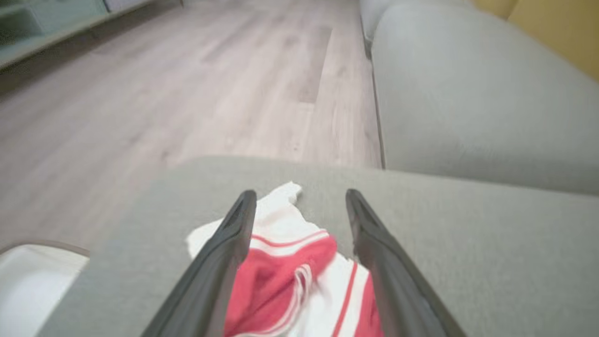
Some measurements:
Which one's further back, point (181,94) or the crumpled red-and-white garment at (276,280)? point (181,94)
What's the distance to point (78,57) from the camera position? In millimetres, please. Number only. 1330
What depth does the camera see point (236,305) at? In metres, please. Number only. 0.146
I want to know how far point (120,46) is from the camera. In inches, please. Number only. 57.6
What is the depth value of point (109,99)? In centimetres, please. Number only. 104.4
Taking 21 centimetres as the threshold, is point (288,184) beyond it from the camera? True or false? true
